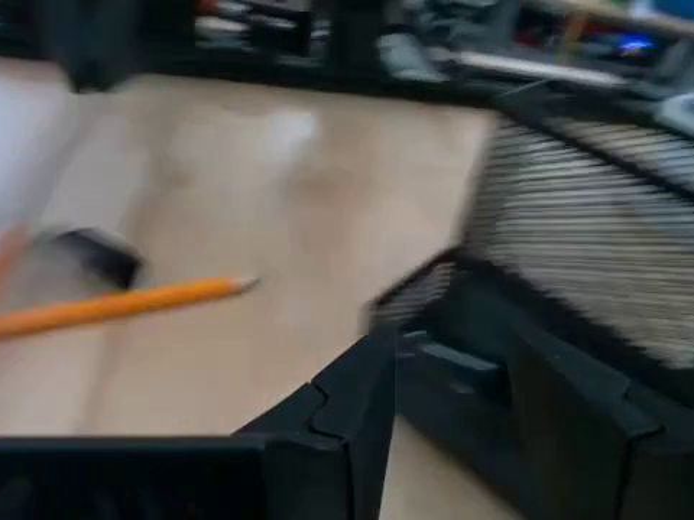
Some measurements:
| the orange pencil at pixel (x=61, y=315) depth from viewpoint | 16.9 cm |
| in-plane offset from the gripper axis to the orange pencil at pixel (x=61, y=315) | Left: 13.7 cm / down: 2.2 cm |
